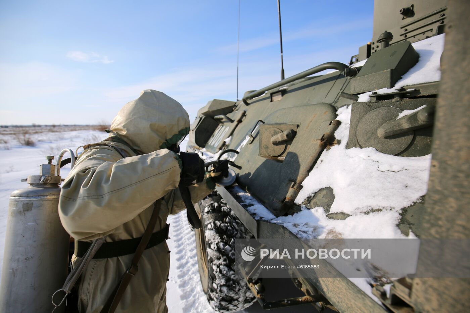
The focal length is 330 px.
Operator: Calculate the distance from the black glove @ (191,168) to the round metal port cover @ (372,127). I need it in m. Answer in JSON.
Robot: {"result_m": 0.71}
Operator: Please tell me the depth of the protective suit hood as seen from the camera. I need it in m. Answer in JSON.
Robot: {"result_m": 1.38}
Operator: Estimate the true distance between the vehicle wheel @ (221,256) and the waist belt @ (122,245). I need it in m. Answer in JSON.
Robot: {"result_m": 0.69}
